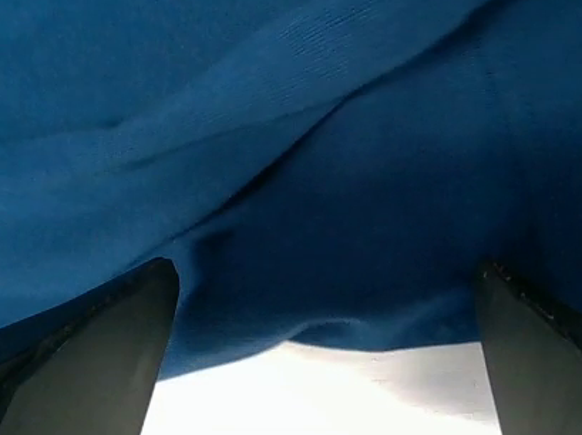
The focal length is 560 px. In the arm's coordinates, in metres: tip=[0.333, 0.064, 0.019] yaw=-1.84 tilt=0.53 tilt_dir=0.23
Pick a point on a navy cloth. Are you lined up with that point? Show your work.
Navy cloth: at (327, 86)
Going straight down, the gripper lands at: (329, 268)
Gap right in the picture ≈ 0.002 m
Gap up in the picture ≈ 0.050 m
Picture right, in the arm's axes = (cos(yaw), sin(yaw)) = (cos(-1.84), sin(-1.84)) = (-0.266, -0.964)
Picture up, in the arm's axes = (-sin(yaw), cos(yaw)) = (0.964, -0.266)
Move = gap right × picture right + gap up × picture up = 0.002 × (-0.266, -0.964) + 0.050 × (0.964, -0.266) = (0.048, -0.015) m
New position = tip + move = (0.333, 0.064) + (0.048, -0.015) = (0.381, 0.049) m
Distance to move = √(0.048² + (-0.015)²) = 0.050 m
Lined up (within 0.02 m)? 0.050 ≥ 0.02, so no
